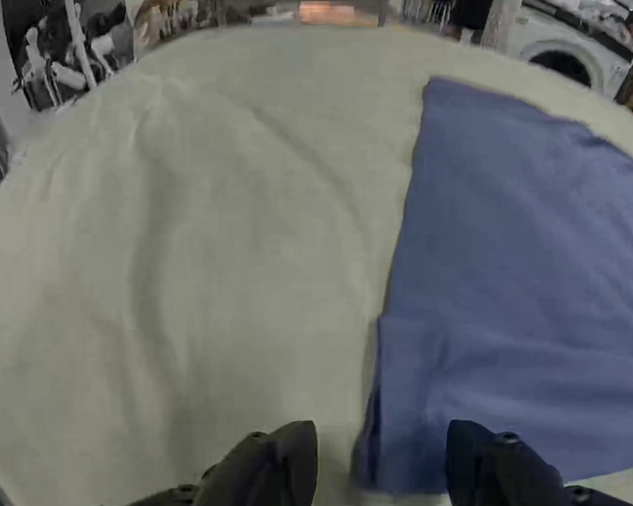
**Not the pixel distance, the real one: how far is the point at [185, 164] from the point at [274, 254]? Answer in mm.**
128 mm

**How far is the point at [504, 196] from where the picture was taken? Answer in mm.**
178 mm

**Between the point at [185, 164] and the point at [262, 71], which is further from where the shot was taken?**
the point at [262, 71]

**The point at [274, 254] is how far from the camera? Answer in mm.**
160 mm

**Does the gap between the lens and the point at [499, 120] exceed 500 mm?**
nope

**the depth at the point at [560, 174]? Answer in mm.**
196 mm

**How far is the point at [569, 134] from me, looking through this camera? Answer in mm.**
248 mm

